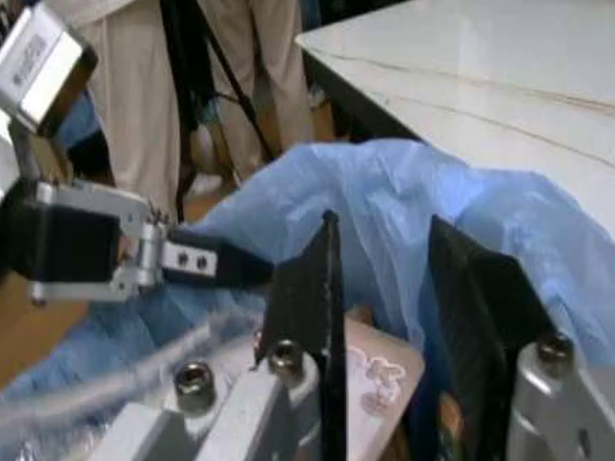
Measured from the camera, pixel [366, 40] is 75.8 centimeters away.
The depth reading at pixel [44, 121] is 21.8 centimeters.
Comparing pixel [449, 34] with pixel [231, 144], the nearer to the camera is pixel [449, 34].
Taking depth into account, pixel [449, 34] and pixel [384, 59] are 12.1 centimeters apart.
